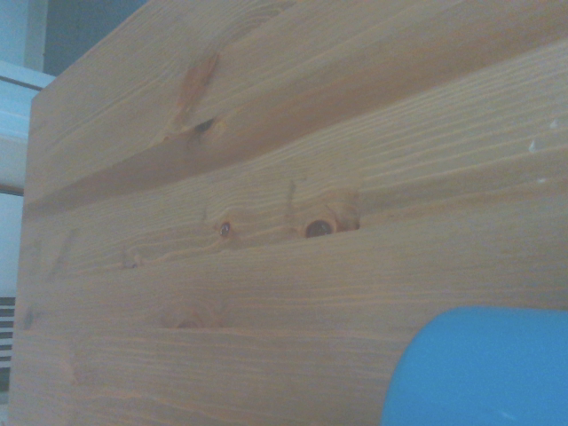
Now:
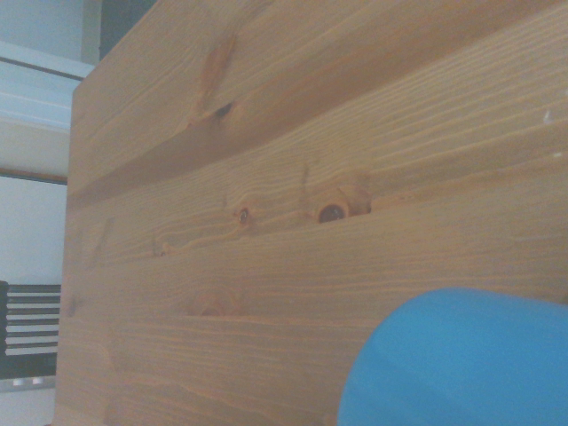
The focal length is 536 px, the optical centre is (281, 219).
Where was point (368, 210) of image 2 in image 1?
[357, 227]
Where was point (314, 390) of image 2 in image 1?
[300, 400]
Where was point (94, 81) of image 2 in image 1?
[57, 90]
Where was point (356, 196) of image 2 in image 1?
[344, 213]
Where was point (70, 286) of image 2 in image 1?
[26, 298]
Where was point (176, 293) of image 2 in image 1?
[149, 305]
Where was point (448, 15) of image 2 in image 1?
[437, 48]
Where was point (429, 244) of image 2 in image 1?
[417, 260]
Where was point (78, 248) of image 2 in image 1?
[35, 259]
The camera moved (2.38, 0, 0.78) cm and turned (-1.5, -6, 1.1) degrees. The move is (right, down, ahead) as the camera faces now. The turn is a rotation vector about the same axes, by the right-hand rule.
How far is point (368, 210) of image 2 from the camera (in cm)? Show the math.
In image 1: (357, 227)
Lens distortion: small
Corrected for the turn = (357, 227) rotated by (1.5, 6, -1.1) degrees = (415, 211)
Parallax in x = 415 − 368 = 47 px
Pixels from centre = 415 − 281 = 134 px
Depth = (focal length × move right − pixels from centre × move ahead) / parallax = (536 × 2.38 − 134 × 0.78) / 47 = (1275.68 − 104.52) / 47 = 1171.16 / 47 = 24.9 cm
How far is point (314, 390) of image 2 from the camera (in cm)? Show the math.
In image 1: (300, 400)
Lens distortion: small
Corrected for the turn = (300, 400) rotated by (1.5, 6, -1.1) degrees = (360, 385)
Parallax in x = 360 − 314 = 46 px
Pixels from centre = 360 − 281 = 79 px
Depth = (focal length × move right − pixels from centre × move ahead) / parallax = (536 × 2.38 − 79 × 0.78) / 46 = (1275.68 − 61.62) / 46 = 1214.06 / 46 = 26.4 cm
